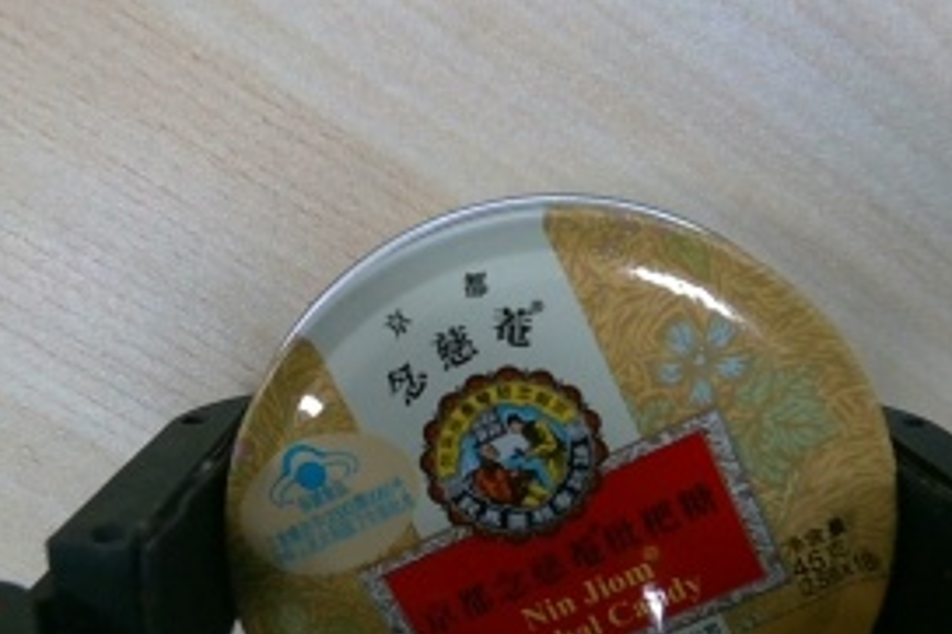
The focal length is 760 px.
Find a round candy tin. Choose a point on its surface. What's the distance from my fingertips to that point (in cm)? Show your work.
Where the fingertips would meet: pixel (531, 435), depth ≈ 11.2 cm
Round candy tin: pixel (565, 513), depth ≈ 6.8 cm
Ahead = object depth - fingertip depth = 6.8 - 11.2 = -4.4 cm
Right of the fingertips ≈ 0.0 cm
Down from the fingertips ≈ 0.4 cm
Distance = √(ahead² + right² + down²) = √((-4.4)² + 0.0² + 0.4²) = 4.4 cm
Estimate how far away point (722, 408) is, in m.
0.066
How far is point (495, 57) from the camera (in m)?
0.091
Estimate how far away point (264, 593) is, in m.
0.071
